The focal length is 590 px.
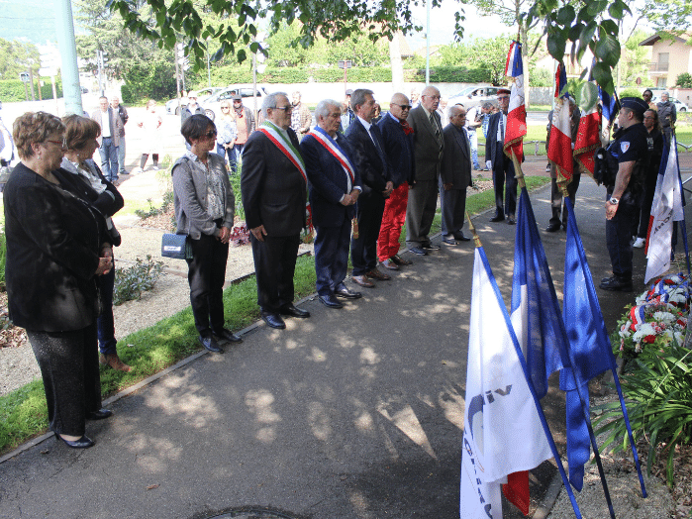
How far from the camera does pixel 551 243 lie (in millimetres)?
9043

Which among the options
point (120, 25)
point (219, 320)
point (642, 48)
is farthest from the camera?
point (642, 48)

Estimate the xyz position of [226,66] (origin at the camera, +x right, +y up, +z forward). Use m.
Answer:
(-11.45, 18.43, 56.97)

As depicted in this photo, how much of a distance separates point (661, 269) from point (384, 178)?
323 centimetres

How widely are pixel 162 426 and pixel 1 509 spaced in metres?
1.09

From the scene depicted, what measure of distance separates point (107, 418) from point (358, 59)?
54703mm

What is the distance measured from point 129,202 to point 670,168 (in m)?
10.1

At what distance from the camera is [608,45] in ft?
8.04

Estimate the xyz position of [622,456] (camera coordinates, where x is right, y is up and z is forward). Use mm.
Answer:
(1714, -1219, 3622)

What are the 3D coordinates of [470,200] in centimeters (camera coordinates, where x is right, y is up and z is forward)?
(261, 123, 1232)

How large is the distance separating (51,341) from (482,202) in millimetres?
9663

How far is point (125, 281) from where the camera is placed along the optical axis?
7124 millimetres

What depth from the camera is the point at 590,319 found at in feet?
11.3

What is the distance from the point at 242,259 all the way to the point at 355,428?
191 inches

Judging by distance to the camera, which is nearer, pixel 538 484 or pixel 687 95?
pixel 538 484

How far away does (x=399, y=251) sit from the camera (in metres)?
8.76

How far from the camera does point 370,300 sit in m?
6.78

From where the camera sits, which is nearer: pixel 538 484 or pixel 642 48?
pixel 538 484

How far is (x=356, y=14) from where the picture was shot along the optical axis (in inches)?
350

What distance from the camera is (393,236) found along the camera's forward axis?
786cm

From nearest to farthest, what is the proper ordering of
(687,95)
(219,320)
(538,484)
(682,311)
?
(538,484)
(682,311)
(219,320)
(687,95)

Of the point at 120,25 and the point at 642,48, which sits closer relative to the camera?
the point at 120,25

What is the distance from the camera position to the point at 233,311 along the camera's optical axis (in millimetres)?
6292
